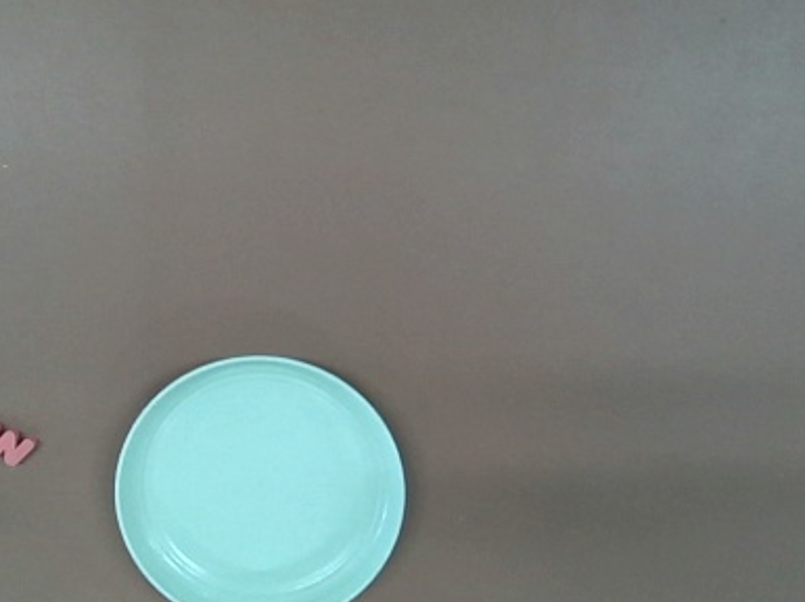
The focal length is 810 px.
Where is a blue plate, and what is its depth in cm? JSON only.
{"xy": [262, 471], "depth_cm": 57.2}
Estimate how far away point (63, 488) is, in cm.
58.0
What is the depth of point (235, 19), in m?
0.524
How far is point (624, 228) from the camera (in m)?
0.546
